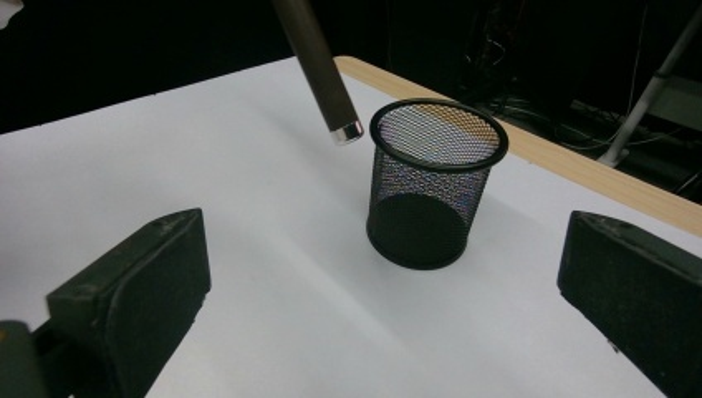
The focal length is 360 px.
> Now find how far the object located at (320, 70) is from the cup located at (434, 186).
Roughly 9.5 centimetres
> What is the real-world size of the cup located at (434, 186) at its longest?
Roughly 12.6 centimetres
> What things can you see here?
Mesh container, dark rod, gripper fingers, white tabletop, cables.
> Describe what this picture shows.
A black mesh container stands on a white table between two dark gripper fingers, with a dark, silver-tipped rod beside it.
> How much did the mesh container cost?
The photo doesn't show its price, so I can't tell.
